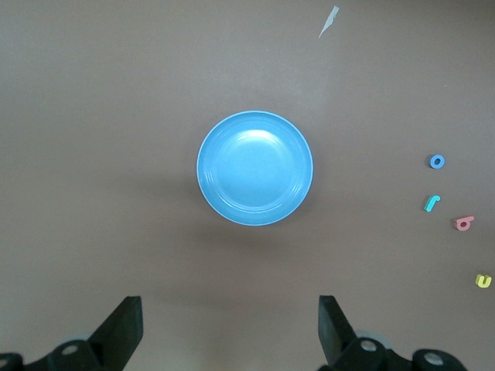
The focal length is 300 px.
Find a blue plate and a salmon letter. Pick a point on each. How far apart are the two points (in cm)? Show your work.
Blue plate: pixel (255, 168), depth ~ 52.6 cm
Salmon letter: pixel (465, 223), depth ~ 55.5 cm
Gap across the image ~ 40.6 cm
Depth gap = 55.5 - 52.6 = 2.9 cm
Total distance = sqrt(gap across the image**2 + depth gap**2) = sqrt(40.6**2 + 2.9**2) = 40.7 cm
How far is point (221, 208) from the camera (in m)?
0.529
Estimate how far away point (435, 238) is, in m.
0.562
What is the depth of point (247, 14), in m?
0.484
